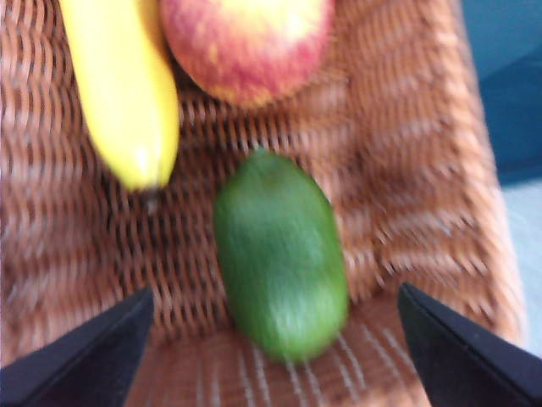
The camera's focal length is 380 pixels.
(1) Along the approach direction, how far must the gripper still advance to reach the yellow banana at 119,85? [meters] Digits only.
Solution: 0.054
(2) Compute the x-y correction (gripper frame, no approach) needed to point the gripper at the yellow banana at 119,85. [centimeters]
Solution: left: 6.3, up: 6.1
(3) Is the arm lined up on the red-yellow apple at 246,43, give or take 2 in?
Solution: Nope
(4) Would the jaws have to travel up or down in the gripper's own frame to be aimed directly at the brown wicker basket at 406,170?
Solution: up
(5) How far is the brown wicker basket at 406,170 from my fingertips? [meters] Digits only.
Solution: 0.092
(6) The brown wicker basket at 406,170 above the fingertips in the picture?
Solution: Yep
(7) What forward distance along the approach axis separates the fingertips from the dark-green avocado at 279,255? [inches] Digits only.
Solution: 0.9
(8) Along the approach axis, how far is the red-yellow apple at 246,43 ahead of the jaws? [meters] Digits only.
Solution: 0.046
